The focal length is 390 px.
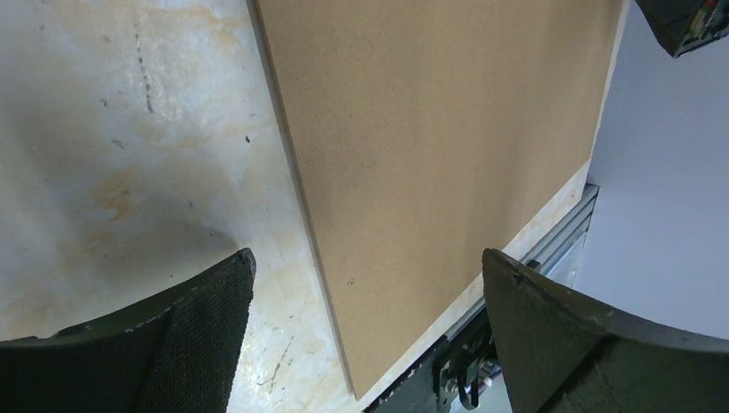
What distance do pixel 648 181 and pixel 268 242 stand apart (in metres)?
0.56

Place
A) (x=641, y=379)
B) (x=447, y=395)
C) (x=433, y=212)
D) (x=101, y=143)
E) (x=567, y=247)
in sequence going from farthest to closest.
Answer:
1. (x=567, y=247)
2. (x=447, y=395)
3. (x=433, y=212)
4. (x=101, y=143)
5. (x=641, y=379)

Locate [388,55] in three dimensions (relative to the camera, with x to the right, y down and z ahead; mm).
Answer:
(11, -70, 180)

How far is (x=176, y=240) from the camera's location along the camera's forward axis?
0.444ft

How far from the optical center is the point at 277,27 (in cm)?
13.7

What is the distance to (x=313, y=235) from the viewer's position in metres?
0.18

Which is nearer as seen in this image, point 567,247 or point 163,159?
point 163,159

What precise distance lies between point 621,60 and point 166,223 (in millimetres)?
569

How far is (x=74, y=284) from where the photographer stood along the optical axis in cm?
11.7

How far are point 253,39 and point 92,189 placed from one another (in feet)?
0.23

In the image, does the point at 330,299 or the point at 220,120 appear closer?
the point at 220,120

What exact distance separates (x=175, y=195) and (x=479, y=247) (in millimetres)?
257

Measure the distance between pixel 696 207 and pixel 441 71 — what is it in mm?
487

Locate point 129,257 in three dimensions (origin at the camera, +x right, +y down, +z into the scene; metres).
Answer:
(-0.077, 0.017, 0.126)

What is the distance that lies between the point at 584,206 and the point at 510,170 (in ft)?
1.00

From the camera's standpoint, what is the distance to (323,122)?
0.544 feet

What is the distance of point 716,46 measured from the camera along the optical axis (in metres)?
0.42

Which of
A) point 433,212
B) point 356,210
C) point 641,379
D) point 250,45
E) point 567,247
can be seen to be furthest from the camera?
point 567,247

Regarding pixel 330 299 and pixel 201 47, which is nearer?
pixel 201 47

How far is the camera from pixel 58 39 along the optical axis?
0.10 m

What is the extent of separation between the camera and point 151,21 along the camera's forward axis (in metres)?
0.11

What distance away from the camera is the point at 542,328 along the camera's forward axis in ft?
0.32

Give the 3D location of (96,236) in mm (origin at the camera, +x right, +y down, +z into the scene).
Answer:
(-81, 9, 117)
